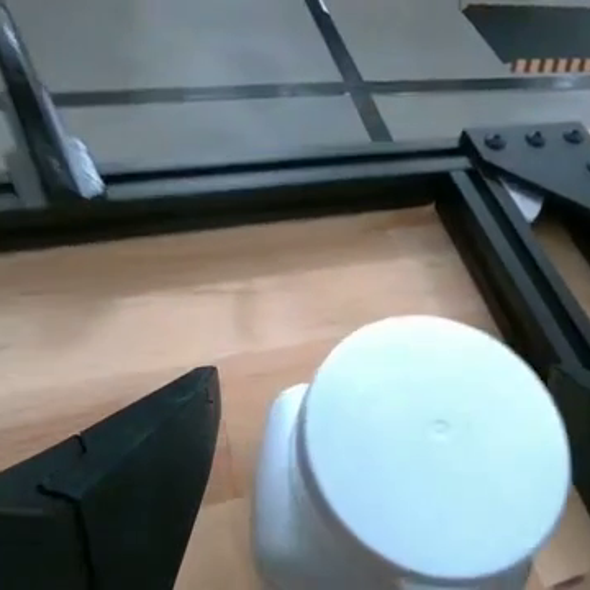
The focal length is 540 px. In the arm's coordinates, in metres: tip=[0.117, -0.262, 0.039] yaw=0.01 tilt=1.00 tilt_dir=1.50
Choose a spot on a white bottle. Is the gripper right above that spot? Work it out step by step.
White bottle: pixel (413, 451)
Spot straight below the gripper: (394, 385)
Gap right in the image ≈ -0.004 m
Gap up in the image ≈ -0.024 m
Image right, in the arm's axes = (cos(yaw), sin(yaw)) = (cos(0.01), sin(0.01)) = (1.000, 0.010)
Image up, in the arm's axes = (-sin(yaw), cos(yaw)) = (-0.010, 1.000)
Move = gap right × image right + gap up × image up = -0.004 × (1.000, 0.010) + (-0.024) × (-0.010, 1.000) = (-0.004, -0.024) m
New position = tip + move = (0.117, -0.262) + (-0.004, -0.024) = (0.113, -0.286) m
Distance to move = √((-0.004)² + (-0.024)²) = 0.024 m
Lined up (within 0.02 m)? 0.024 ≥ 0.02, so no
